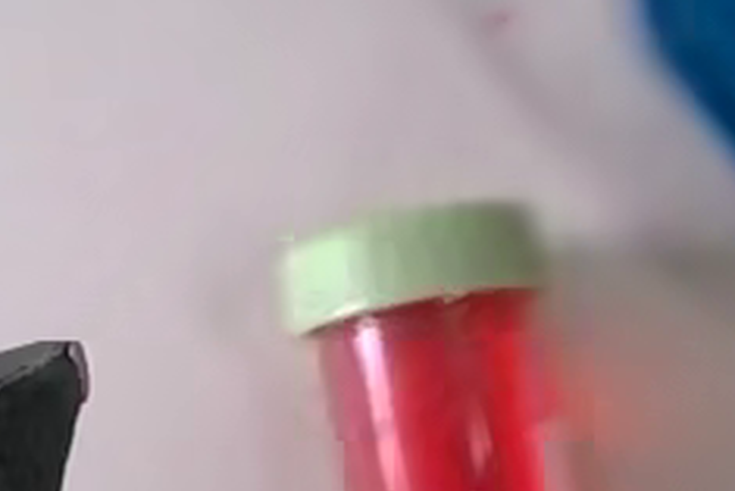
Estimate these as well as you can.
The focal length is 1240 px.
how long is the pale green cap approx. 3.5 cm
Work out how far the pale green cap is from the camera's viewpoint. approx. 16.0 cm
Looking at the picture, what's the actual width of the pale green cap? approx. 1.2 cm
